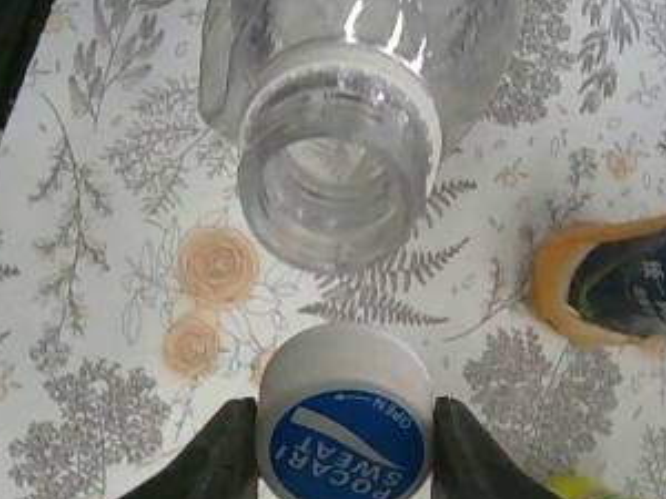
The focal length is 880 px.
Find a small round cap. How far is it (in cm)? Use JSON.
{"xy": [347, 393], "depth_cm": 13.1}
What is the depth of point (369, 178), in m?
0.132
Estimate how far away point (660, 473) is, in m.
0.479
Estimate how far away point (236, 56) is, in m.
0.153
